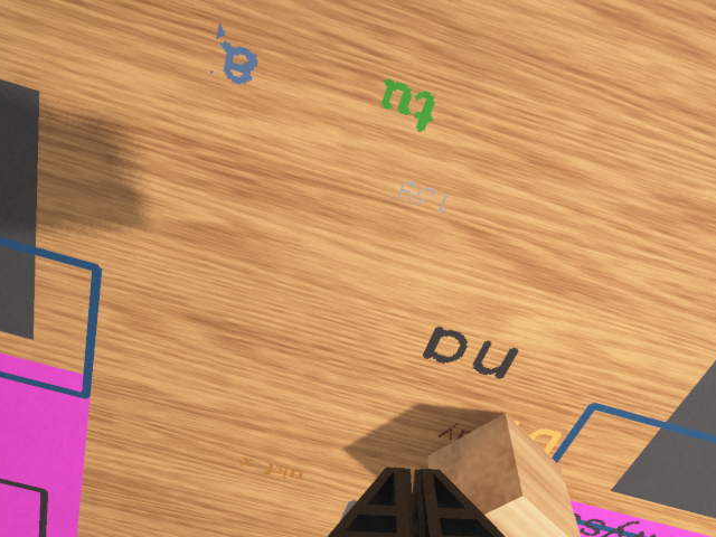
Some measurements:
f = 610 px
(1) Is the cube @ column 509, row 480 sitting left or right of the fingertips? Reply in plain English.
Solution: The side of the gripper that the cube @ column 509, row 480 is on is the right.
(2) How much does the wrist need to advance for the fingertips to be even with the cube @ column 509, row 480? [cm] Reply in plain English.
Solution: Along the gripper's pointing direction, the cube @ column 509, row 480 lies ahead of the fingertips by 5 cm.
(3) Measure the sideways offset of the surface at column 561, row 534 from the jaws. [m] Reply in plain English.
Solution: Centering the tool tip on the surface at column 561, row 534 calls for a sideways translation of 0.05 m to the right.
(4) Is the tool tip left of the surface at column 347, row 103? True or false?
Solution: false
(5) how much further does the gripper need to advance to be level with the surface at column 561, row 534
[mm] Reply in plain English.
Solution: The approach-axis offset between the TCP and the surface at column 561, row 534 is 42 mm.
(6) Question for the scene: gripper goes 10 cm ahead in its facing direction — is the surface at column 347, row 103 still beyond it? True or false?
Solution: false
